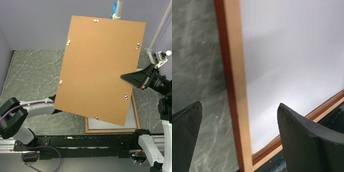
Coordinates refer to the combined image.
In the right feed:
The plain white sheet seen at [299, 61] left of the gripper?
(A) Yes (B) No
B
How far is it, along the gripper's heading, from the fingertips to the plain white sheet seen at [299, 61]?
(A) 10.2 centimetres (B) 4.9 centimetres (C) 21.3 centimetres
A
